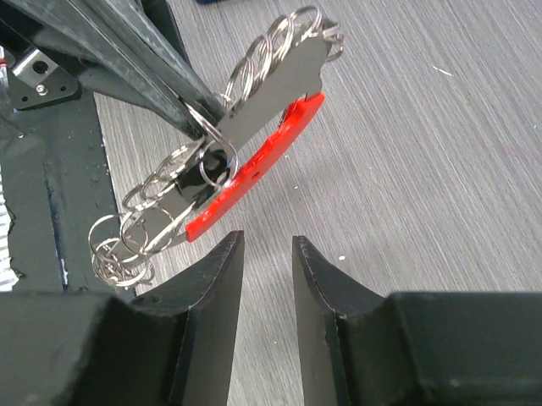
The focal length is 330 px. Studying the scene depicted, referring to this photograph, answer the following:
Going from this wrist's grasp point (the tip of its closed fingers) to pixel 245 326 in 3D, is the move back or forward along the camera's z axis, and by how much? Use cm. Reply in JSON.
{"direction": "forward", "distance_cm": 14.2}

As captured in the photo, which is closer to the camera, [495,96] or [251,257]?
[251,257]

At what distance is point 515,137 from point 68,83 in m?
0.473

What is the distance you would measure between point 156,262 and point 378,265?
20.6 centimetres

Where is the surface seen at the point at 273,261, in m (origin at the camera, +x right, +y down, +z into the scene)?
(0.001, 0.055, 0.307)

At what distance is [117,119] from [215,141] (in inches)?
10.91

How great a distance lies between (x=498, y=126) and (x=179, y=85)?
36.2 centimetres

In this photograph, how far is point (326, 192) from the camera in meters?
0.325

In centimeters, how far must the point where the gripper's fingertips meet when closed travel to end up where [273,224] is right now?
16.7

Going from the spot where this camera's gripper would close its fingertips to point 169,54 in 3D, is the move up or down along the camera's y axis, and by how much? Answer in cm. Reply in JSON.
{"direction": "up", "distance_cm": 6.4}

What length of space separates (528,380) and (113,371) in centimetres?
4.2

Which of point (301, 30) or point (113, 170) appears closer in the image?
point (301, 30)

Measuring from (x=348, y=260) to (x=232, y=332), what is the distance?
0.681 feet

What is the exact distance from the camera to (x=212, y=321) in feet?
0.259

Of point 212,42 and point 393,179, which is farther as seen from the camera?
point 212,42

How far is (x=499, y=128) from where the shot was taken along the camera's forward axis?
0.345m

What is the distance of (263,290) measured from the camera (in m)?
0.300

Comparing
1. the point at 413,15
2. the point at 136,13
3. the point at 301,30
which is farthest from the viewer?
the point at 413,15

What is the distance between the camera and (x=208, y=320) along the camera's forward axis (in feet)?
0.244

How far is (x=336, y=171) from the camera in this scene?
1.086ft

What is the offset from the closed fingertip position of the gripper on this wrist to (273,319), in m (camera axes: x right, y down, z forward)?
(0.004, 0.085, 0.144)

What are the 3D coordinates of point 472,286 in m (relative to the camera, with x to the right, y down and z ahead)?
(0.184, 0.077, 0.301)

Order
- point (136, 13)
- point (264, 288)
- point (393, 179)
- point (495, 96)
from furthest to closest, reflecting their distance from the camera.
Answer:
point (495, 96) > point (393, 179) > point (264, 288) > point (136, 13)

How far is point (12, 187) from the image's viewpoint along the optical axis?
32.2 centimetres

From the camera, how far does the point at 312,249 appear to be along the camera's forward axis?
0.120m

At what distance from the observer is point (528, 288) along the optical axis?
0.301 metres

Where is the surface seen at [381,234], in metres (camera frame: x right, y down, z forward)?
(0.103, 0.030, 0.314)
